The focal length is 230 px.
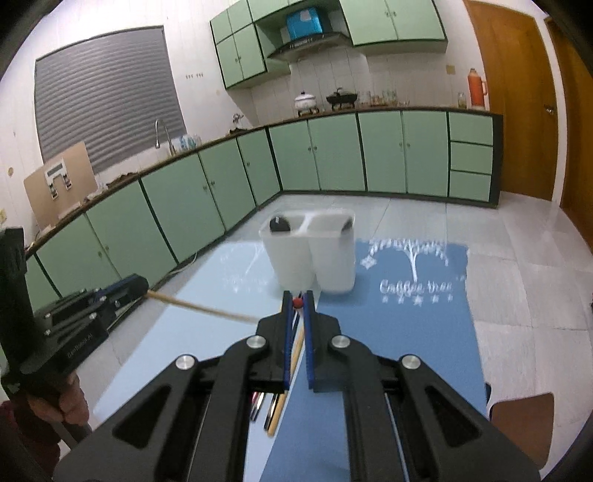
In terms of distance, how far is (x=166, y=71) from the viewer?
147.2 centimetres

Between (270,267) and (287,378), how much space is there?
0.424m

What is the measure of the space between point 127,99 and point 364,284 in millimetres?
2273

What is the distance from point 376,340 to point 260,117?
2.971 metres

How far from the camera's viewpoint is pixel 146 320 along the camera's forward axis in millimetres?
1132

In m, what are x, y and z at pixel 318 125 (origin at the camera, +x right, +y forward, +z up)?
(0.183, 1.791, 1.022)

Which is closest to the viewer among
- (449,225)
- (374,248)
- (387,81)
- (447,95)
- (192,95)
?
(374,248)

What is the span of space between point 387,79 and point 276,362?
2402 millimetres

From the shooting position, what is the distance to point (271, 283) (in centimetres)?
43.7

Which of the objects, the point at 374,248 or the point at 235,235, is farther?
the point at 235,235

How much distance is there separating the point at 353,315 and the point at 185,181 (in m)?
1.516

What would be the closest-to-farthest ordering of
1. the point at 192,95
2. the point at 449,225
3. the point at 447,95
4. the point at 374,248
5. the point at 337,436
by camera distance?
the point at 337,436 → the point at 374,248 → the point at 449,225 → the point at 447,95 → the point at 192,95

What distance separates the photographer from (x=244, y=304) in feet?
1.313

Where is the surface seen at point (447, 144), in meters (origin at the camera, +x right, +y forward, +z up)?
(1.114, 1.305, 0.726)

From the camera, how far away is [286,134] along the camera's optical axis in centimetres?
199.8

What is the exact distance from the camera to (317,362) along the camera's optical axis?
69mm

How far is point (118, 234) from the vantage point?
1094 millimetres

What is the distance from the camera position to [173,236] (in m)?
1.444

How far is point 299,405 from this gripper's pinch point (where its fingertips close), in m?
0.188

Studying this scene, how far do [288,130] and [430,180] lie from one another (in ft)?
4.374

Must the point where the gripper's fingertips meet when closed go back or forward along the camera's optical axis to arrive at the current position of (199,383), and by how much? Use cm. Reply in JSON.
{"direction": "back", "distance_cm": 7.0}

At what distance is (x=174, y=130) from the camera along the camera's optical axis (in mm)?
1757

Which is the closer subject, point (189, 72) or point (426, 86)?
point (426, 86)

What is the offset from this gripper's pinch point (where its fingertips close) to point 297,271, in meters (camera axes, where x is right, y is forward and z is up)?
(-0.002, 0.254, -0.013)

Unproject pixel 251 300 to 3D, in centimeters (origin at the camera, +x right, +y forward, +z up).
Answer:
(-8.5, 40.8, -10.7)

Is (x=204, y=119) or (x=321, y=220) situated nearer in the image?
(x=321, y=220)

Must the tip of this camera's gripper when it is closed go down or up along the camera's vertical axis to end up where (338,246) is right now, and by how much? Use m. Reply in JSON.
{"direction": "up", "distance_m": 0.031}
